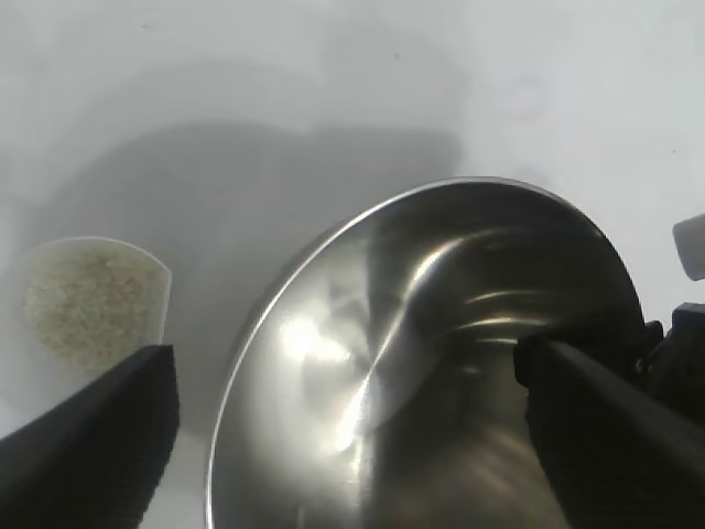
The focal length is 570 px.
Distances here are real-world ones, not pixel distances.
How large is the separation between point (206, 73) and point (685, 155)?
13.89 inches

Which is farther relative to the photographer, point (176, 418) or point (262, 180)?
point (262, 180)

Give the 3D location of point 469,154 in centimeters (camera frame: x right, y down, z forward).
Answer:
(7.0, -6.1, 36.4)

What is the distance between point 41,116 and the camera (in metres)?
0.276

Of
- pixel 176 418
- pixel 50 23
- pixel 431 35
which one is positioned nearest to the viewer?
pixel 176 418

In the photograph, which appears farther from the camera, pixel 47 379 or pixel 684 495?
pixel 47 379

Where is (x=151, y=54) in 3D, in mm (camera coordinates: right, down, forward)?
(-106, -100, 293)

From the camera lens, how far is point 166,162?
0.976ft

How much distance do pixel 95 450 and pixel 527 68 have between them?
0.362 meters

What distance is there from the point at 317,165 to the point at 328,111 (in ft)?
0.105

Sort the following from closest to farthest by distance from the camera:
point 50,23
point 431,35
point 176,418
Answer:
point 176,418 → point 50,23 → point 431,35

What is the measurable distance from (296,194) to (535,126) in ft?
0.566

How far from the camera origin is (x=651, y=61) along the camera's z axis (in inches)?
16.63

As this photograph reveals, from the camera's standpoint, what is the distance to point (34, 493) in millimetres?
71

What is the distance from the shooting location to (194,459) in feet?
1.012

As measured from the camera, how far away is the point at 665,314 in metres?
0.428

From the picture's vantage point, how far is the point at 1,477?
0.237 feet

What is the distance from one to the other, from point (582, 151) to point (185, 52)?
0.267 metres

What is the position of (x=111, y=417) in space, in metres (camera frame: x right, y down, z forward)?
(-0.040, 0.027, 0.094)

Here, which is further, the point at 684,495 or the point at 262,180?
the point at 262,180

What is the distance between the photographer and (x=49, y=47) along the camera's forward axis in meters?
0.276

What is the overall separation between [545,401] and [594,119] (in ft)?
1.104

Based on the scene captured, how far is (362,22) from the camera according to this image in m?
0.335
